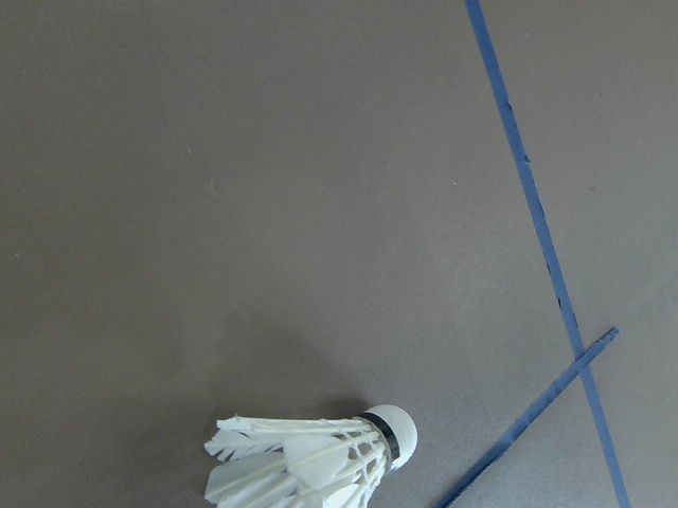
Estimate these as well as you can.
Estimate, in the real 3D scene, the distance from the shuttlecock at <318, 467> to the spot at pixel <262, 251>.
about 3.3 inches
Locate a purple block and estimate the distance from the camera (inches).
no purple block in view
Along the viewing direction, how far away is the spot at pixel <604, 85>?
about 12.3 inches
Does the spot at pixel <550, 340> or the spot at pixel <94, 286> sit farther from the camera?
the spot at pixel <550, 340>
